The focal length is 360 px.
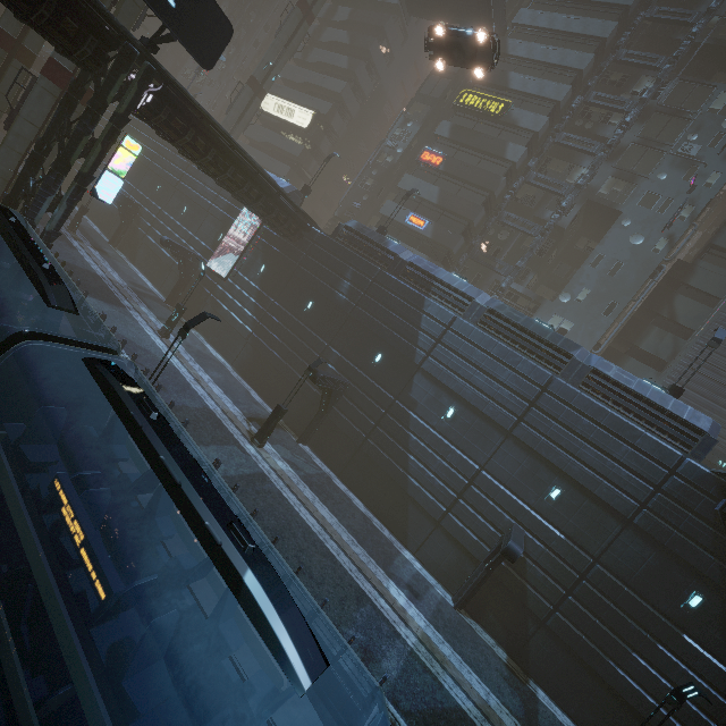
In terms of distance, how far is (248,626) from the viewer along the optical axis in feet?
18.7

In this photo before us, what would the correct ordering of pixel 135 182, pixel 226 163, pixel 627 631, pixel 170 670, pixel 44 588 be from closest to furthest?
pixel 44 588, pixel 170 670, pixel 627 631, pixel 226 163, pixel 135 182

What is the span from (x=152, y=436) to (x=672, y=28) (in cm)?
4890

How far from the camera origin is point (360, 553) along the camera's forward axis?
53.8 ft

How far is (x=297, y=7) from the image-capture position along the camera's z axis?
36469mm

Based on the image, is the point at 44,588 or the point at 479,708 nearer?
the point at 44,588

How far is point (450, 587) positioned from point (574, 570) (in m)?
5.83

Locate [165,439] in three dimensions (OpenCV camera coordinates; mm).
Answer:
(-3072, 1188, 5633)

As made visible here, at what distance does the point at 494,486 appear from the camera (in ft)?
59.9

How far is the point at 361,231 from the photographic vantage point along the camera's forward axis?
25312 millimetres

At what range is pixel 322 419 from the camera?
894 inches

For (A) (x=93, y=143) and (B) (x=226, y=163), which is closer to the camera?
(A) (x=93, y=143)

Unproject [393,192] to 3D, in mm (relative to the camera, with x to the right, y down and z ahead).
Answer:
(3253, -18474, 39281)

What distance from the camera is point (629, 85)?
31453 mm

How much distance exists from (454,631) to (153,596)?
14.8 metres

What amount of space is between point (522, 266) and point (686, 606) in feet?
77.4

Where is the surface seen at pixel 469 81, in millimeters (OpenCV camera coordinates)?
(11158, -29655, 38188)

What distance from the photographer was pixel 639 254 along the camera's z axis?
2867 cm

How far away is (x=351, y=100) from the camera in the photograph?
45625 mm

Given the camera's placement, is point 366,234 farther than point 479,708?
Yes

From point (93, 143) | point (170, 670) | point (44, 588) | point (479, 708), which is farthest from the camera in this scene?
point (93, 143)

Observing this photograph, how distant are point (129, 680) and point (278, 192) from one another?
23554 millimetres

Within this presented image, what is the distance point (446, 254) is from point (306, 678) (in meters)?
32.4
